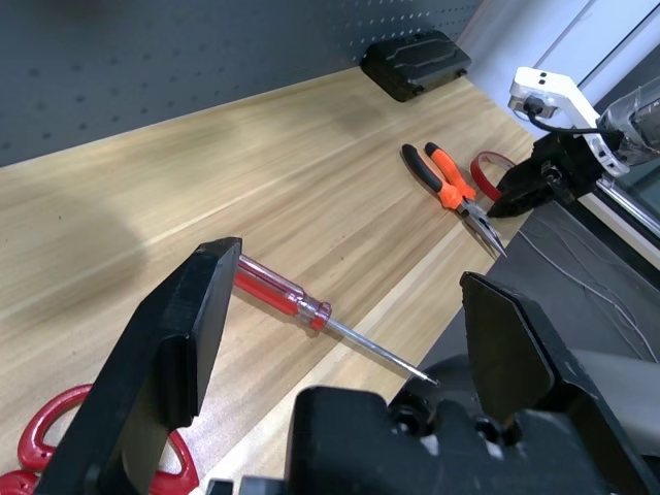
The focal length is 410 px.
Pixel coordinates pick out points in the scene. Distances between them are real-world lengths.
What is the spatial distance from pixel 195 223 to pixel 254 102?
0.170 m

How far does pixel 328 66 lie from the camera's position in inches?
18.28

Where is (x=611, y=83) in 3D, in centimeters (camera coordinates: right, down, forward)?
(57.0, -33.4, 80.3)

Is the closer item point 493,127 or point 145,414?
point 145,414

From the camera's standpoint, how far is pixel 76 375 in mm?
230

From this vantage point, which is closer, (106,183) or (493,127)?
(106,183)

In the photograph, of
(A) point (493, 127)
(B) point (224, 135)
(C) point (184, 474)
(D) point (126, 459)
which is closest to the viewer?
(D) point (126, 459)

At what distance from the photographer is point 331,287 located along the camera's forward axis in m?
0.321

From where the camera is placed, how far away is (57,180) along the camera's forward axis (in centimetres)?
30.0

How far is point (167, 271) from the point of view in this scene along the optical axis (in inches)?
11.29

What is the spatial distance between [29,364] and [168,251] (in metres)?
0.107

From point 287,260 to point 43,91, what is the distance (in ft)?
0.618

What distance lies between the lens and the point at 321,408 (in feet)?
0.200

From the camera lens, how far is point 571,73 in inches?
32.09

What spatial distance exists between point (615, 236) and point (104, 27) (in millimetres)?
2010

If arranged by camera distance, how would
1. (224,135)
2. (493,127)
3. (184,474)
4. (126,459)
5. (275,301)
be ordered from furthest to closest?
(493,127) > (224,135) > (275,301) > (184,474) > (126,459)

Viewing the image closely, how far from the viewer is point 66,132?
0.271 m

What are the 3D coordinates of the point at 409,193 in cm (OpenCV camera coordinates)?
(8.8, -5.9, 42.5)

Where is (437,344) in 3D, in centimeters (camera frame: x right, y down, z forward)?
(8.9, 7.4, 32.1)

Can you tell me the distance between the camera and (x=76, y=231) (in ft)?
0.932

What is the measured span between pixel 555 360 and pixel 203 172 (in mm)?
322

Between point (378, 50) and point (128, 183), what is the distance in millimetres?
350

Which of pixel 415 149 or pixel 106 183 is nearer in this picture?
pixel 106 183
